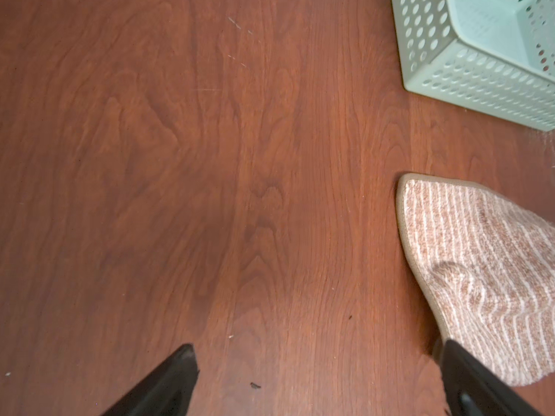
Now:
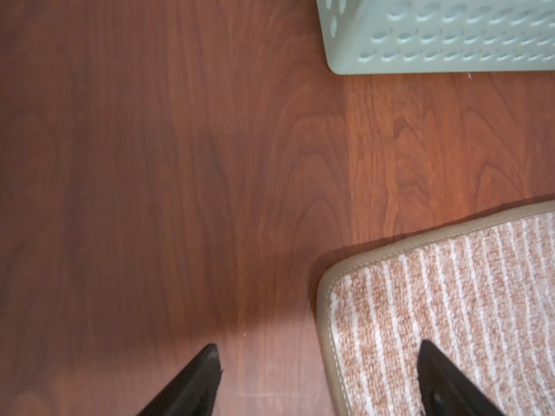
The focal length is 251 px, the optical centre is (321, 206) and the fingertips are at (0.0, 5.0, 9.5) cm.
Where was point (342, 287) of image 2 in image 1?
[410, 183]
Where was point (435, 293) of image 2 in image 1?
[451, 208]
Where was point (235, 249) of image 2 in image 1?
[360, 155]
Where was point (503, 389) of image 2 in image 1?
[494, 268]
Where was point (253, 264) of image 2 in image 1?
[368, 165]
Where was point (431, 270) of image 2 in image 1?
[449, 195]
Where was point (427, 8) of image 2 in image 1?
[459, 65]
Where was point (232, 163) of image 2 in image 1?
[361, 116]
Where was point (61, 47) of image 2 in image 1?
[298, 46]
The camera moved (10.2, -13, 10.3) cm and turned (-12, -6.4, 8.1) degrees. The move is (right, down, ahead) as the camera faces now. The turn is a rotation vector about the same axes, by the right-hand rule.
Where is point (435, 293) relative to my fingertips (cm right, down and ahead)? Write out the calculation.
In image 1: (451, 208)
Lens distortion: small
Without the rotation = (451, 208) rotated by (12, 6.4, -8.1) degrees = (488, 131)
Parallax in y = 131 - 293 = -162 px
Pixels from centre = 131 - 206 = -75 px
Depth = (focal length · move down - pixels from centre · move ahead) / parallax = (251 · (-13) - (-75) · 10.3) / (-162) = (-3263 - (-772.5)) / (-162) = -2490.5 / (-162) = 15.4 cm
Right of the camera ≈ 7.0 cm
Down from the camera ≈ 5.0 cm
Offset = (right, down, depth) - fingertips = (7.0, 5.0, 15.4) - (0.0, 5.0, 9.5) = (7.0, 0.0, 5.9) cm
Would the fingertips close on that exact spot? no
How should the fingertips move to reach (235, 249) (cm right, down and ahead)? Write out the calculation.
In image 1: (360, 155)
Lens distortion: small
Without the rotation = (360, 155) rotated by (12, 6.4, -8.1) degrees = (381, 87)
Parallax in y = 87 - 249 = -162 px
Pixels from centre = 87 - 206 = -119 px
Depth = (focal length · move down - pixels from centre · move ahead) / parallax = (251 · (-13) - (-119) · 10.3) / (-162) = (-3263 - (-1225.7)) / (-162) = -2037.3 / (-162) = 12.6 cm
Right of the camera = (x - centre x) · depth / focal length = (235 - 321) · 12.6 / 251 = -4.3 cm
Down from the camera = (y - centre y) · depth / focal length = (249 - 206) · 12.6 / 251 = 2.2 cm
Offset = (right, down, depth) - fingertips = (-4.3, 2.2, 12.6) - (0.0, 5.0, 9.5) = (-4.3, -2.8, 3.1) cm
Would the fingertips close on that exact spot? no
